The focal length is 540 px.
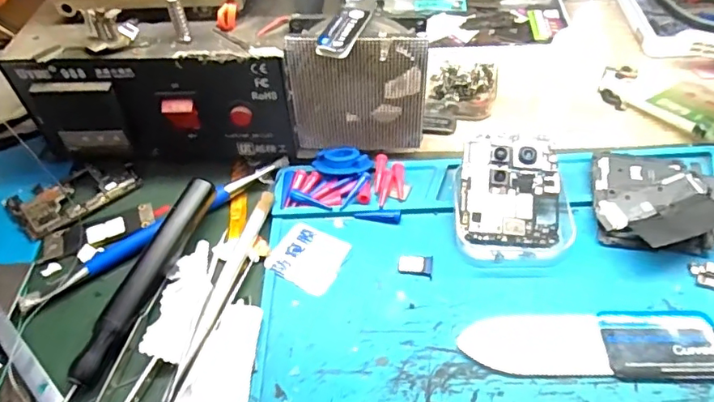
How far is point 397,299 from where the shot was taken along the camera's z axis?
28.5cm

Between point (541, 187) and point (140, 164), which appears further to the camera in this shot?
point (140, 164)

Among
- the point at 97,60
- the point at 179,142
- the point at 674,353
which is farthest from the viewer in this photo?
the point at 179,142

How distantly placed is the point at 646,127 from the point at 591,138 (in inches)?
1.88

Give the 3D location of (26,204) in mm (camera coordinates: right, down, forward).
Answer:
(-207, 2, 339)

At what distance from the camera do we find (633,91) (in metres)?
0.388

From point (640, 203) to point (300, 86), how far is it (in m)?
0.205

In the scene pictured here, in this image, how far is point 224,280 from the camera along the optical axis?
0.293 metres

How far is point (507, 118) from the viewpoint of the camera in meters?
0.368

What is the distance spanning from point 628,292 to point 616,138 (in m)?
0.116

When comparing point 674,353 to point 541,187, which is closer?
point 674,353

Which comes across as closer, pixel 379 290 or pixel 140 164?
pixel 379 290

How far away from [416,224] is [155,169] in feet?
0.575

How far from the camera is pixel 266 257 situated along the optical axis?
12.07 inches

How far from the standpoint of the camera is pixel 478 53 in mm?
417

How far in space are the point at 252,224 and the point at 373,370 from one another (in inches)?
4.37

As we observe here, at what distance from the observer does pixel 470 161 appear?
0.315 metres

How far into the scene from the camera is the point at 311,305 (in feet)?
0.939

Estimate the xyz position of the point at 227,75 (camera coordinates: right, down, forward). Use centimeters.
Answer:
(-7.3, -7.0, 30.3)

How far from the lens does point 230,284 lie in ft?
0.960

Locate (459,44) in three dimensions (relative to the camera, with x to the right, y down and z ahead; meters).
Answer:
(0.082, -0.126, 0.435)

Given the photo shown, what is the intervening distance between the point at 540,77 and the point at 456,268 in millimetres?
180

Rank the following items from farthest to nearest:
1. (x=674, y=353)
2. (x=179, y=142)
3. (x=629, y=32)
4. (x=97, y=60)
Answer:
1. (x=629, y=32)
2. (x=179, y=142)
3. (x=97, y=60)
4. (x=674, y=353)
